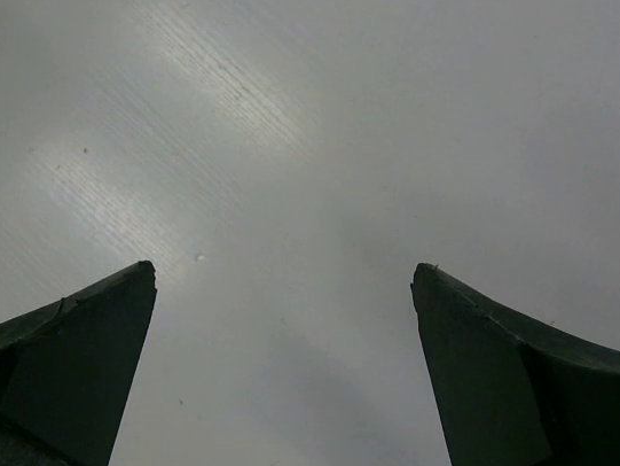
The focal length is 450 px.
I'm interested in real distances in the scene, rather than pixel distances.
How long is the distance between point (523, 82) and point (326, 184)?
14.3 centimetres

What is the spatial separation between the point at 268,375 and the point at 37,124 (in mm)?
235

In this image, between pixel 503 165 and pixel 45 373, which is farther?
pixel 503 165

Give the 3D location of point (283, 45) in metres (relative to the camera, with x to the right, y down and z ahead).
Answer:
(-0.018, -0.125, 0.294)

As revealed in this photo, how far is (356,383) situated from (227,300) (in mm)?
102

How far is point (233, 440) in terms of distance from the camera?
1.005ft

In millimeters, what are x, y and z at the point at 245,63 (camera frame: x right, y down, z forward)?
(-43, -113, 295)

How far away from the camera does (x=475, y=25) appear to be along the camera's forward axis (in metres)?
0.29

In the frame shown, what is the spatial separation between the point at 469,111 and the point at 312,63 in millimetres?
107

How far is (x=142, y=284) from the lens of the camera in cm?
13.9

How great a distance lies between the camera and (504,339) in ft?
0.28

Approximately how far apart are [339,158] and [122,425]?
0.769 ft

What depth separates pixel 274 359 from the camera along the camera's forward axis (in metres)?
0.30

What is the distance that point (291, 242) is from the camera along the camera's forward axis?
29.9cm

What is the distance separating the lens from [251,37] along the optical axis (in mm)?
294

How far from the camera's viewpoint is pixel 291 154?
0.30 m

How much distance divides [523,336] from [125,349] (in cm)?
10.1

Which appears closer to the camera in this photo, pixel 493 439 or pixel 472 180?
pixel 493 439

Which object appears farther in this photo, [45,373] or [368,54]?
[368,54]

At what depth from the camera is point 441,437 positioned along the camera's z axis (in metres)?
0.30

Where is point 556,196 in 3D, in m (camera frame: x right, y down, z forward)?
(0.159, -0.023, 0.292)
